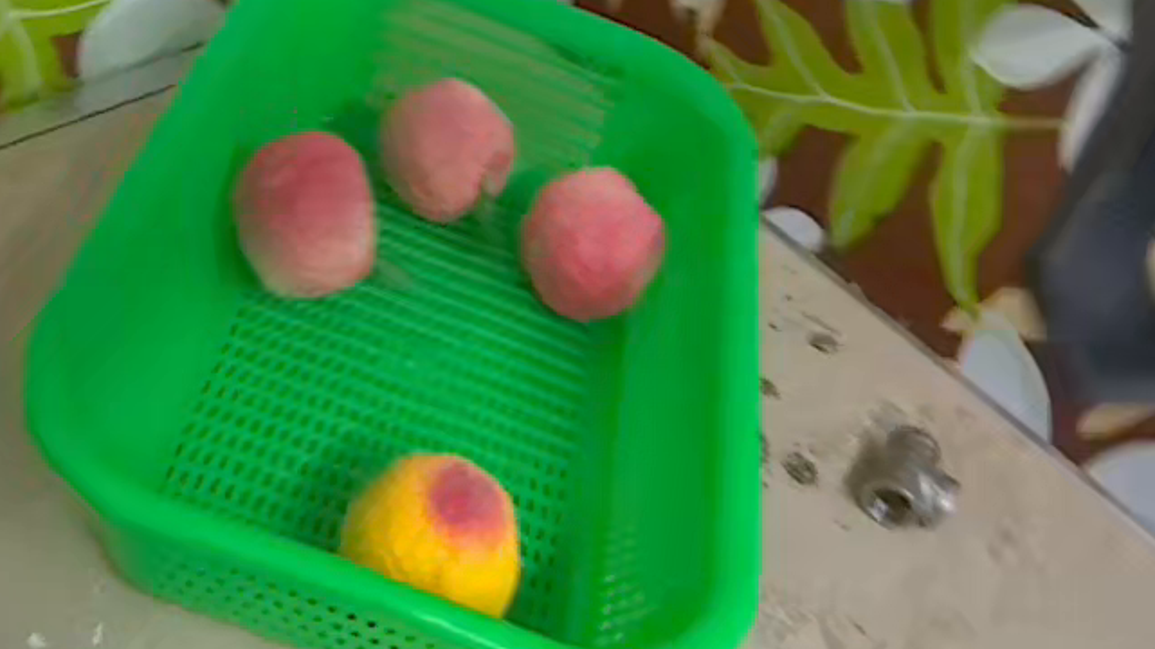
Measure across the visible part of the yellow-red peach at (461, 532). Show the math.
Actual size ~ 6.4 cm
Edges: (359, 492), (522, 557)
Size in the image = sqrt((522 - 359)**2 + (557 - 492)**2) = 175 px
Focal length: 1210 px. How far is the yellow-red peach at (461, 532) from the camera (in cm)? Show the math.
Distance = focal length * actual size / size in the image = 1210 * 6.4 / 175 = 44.3 cm
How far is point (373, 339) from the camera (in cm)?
58.7
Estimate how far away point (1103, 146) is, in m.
0.125
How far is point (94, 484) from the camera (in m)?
0.387
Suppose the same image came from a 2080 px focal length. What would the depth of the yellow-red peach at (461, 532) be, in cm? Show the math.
Distance = focal length * actual size / size in the image = 2080 * 6.4 / 175 = 76.1 cm
